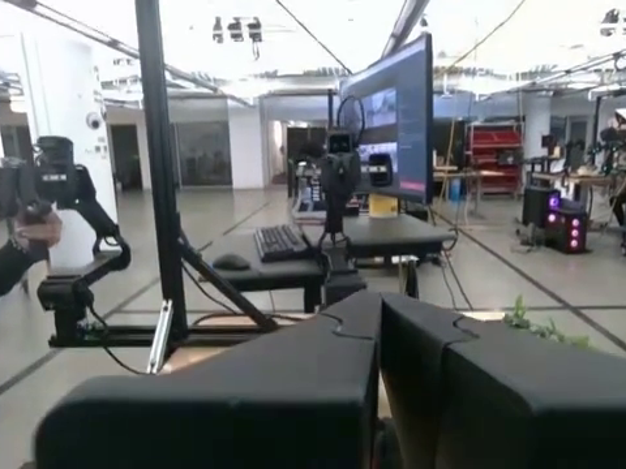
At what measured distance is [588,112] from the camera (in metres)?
5.20

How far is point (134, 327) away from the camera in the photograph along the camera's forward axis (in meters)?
0.98

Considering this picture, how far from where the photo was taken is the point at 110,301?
329.9 centimetres

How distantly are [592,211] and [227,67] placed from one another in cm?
498.4

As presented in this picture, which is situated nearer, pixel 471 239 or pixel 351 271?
pixel 351 271

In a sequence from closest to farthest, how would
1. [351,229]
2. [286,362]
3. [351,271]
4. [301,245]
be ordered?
[286,362], [351,271], [301,245], [351,229]

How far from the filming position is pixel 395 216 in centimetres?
172.9

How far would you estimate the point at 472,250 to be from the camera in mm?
4857

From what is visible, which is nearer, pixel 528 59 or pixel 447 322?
pixel 447 322

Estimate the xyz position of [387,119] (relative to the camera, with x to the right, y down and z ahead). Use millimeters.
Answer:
(225, -344, 1255)

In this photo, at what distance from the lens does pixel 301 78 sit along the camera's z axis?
5339 millimetres

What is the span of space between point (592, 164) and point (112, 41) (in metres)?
5.39

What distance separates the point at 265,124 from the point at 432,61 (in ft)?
15.26

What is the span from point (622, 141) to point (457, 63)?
2.17m

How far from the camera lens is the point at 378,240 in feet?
4.48

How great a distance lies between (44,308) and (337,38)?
4.83 m

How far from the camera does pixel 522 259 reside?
445.1 cm

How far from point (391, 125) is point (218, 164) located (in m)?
4.52

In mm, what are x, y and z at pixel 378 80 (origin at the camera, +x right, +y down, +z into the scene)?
(203, -473, 1292)

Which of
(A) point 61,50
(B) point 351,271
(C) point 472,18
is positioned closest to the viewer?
(B) point 351,271

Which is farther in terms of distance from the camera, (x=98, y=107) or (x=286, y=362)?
(x=98, y=107)

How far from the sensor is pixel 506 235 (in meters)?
5.38

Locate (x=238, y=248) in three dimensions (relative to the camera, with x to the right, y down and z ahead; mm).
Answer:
(-250, 46, 1450)
